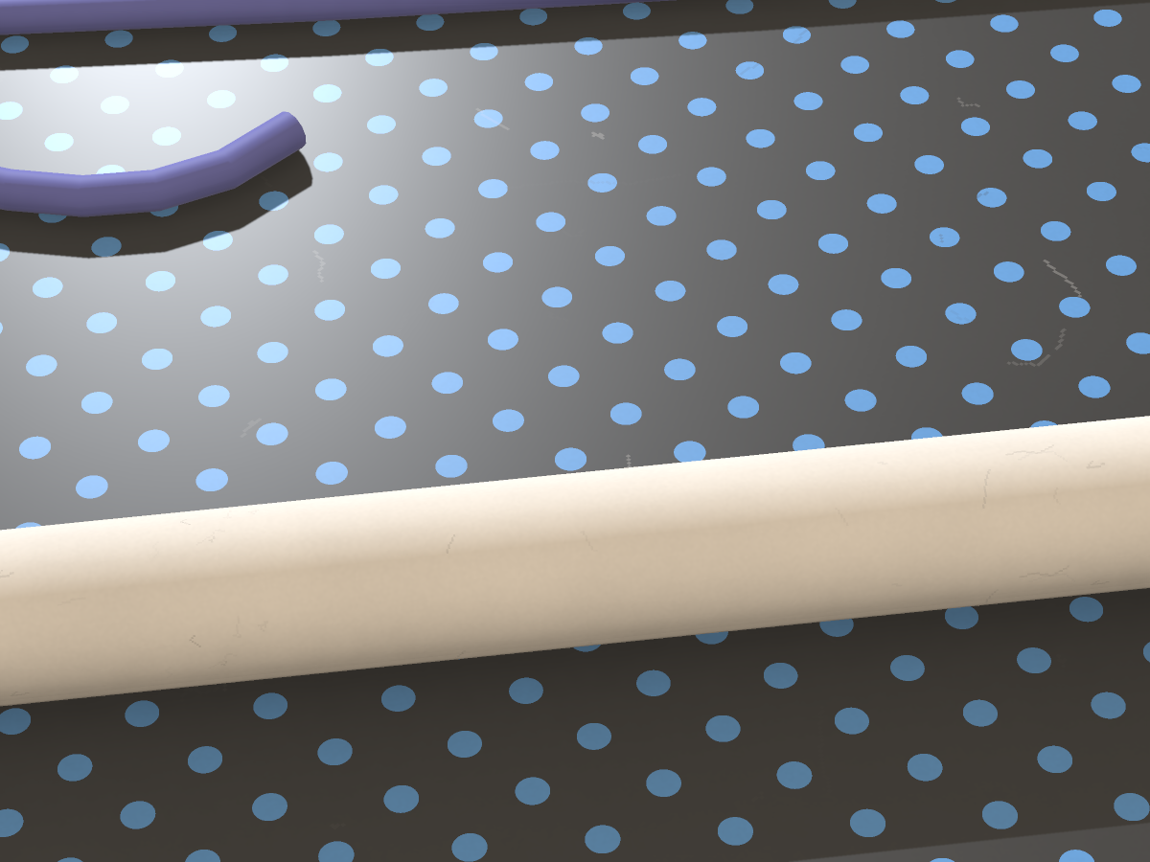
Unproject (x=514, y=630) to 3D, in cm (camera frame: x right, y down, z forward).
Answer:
(-0.9, 2.8, 45.5)

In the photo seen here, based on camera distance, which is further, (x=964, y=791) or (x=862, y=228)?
(x=862, y=228)

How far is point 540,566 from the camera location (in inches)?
17.81

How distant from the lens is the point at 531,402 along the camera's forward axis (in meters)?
0.507

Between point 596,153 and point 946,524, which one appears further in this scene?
point 596,153

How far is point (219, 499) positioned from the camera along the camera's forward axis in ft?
1.619

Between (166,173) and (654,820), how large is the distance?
15.2 centimetres

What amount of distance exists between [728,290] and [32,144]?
0.404 feet

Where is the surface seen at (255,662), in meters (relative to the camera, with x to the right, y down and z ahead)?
(-0.045, 0.032, 0.454)

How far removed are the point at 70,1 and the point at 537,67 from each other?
0.271 feet

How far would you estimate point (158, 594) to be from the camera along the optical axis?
0.449 m

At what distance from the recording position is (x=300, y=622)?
451mm

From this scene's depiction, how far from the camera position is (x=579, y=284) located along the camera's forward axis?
52.6 cm

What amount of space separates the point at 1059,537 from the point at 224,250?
0.153 metres

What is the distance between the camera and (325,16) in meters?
0.572

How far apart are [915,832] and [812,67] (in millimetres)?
166

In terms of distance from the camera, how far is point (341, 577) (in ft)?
1.478

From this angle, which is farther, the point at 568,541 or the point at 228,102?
the point at 228,102

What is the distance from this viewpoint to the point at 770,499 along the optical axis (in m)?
0.456

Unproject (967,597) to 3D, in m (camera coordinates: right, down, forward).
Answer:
(0.056, 0.024, 0.463)

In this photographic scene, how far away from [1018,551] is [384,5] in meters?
0.174
